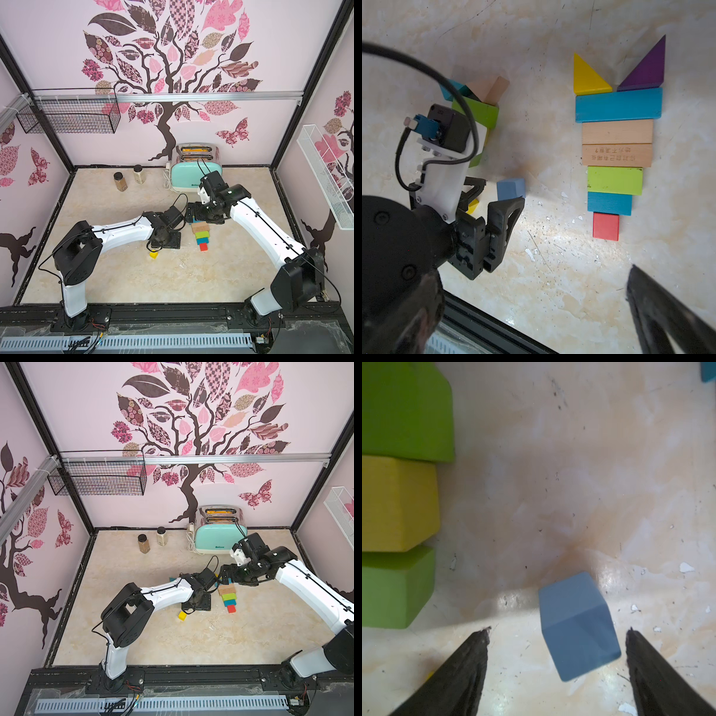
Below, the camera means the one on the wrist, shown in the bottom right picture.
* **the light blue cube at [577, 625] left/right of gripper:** Right
